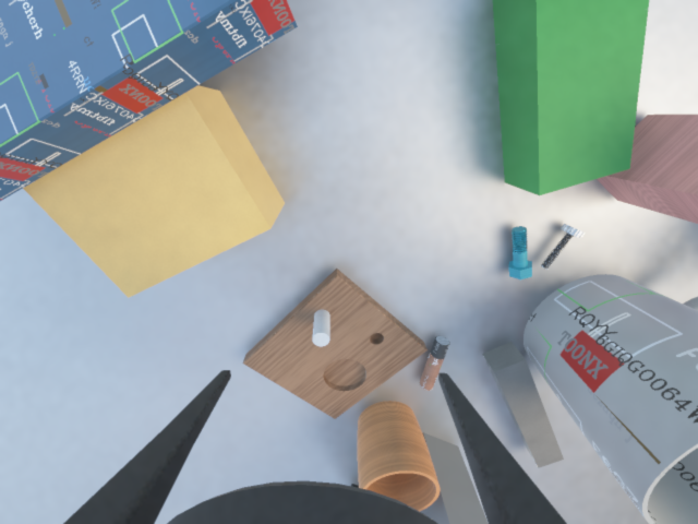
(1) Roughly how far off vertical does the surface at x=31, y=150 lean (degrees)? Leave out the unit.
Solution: 26
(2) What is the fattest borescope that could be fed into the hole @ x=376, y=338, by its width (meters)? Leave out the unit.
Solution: 0.010
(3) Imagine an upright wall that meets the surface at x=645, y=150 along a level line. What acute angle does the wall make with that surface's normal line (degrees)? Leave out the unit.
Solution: 90
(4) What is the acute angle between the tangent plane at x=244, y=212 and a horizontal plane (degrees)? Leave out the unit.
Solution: 0
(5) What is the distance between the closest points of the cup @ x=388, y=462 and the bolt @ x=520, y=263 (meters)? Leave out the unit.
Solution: 0.130
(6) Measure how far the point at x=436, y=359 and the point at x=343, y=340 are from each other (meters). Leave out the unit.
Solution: 0.069
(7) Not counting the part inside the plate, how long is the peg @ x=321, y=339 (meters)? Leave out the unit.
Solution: 0.023
